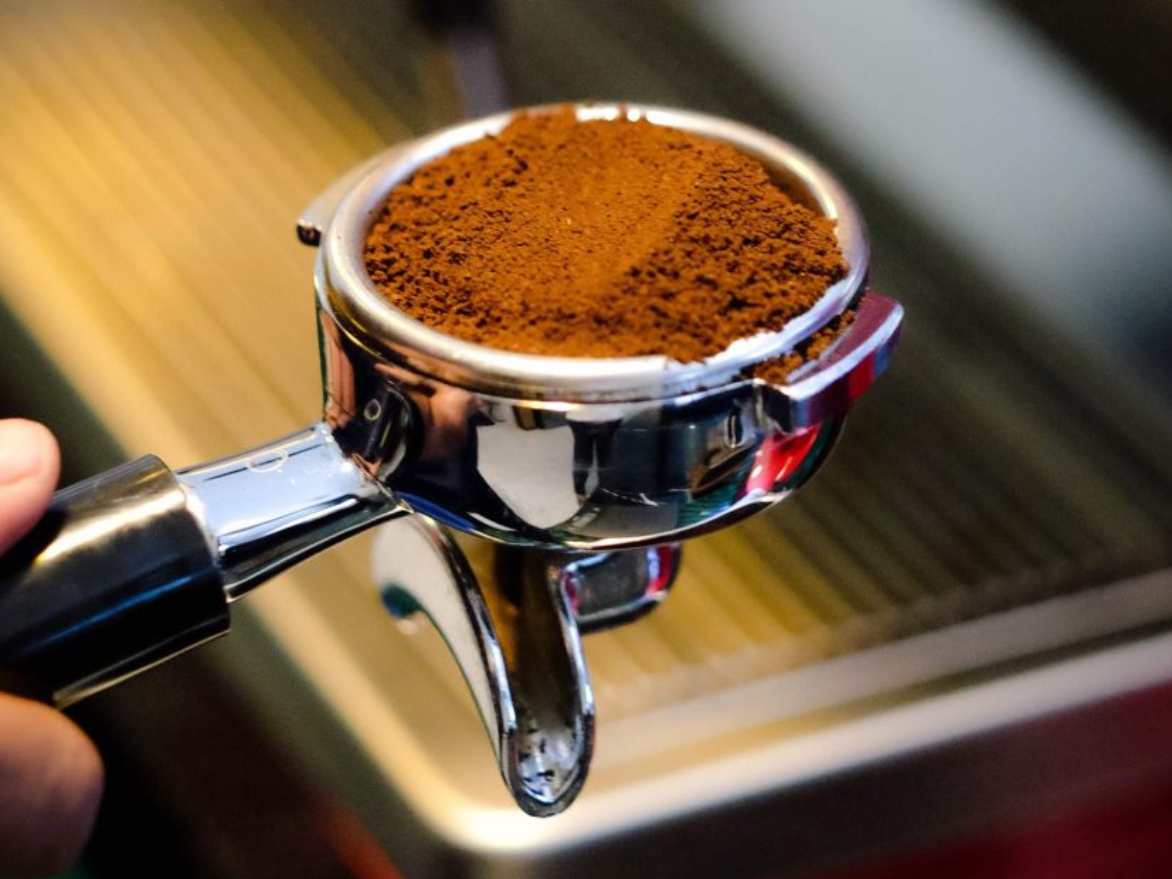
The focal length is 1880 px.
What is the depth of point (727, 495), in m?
0.231
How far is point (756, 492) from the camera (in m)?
0.235
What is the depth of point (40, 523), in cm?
23.7
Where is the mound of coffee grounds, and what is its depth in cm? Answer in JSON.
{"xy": [601, 244], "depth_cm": 24.2}
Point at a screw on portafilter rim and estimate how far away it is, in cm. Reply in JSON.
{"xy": [564, 369], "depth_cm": 21.7}
